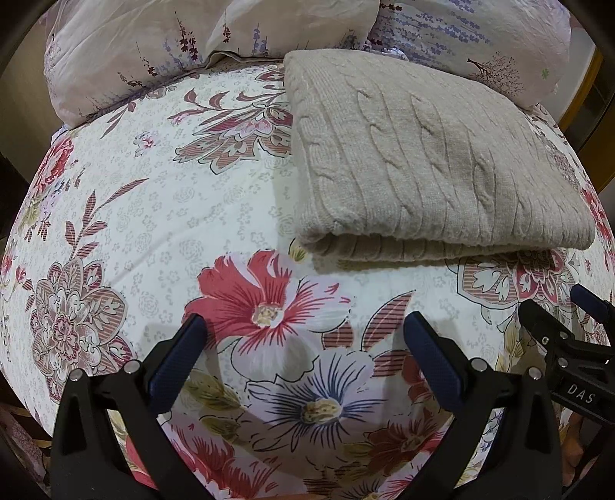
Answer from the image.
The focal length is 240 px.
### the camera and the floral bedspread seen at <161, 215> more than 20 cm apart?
no

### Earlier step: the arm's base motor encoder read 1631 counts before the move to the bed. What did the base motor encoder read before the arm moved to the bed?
The base motor encoder read 1631 counts.

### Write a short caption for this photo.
A robot gripper reaches over a bed where a knitted item rests near the pillows.

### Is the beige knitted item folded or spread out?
Folded

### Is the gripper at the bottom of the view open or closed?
The gripper is open, with its fingers spread apart.

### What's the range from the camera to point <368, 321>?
about 10.3 cm

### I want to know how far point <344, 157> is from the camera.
about 8.8 cm

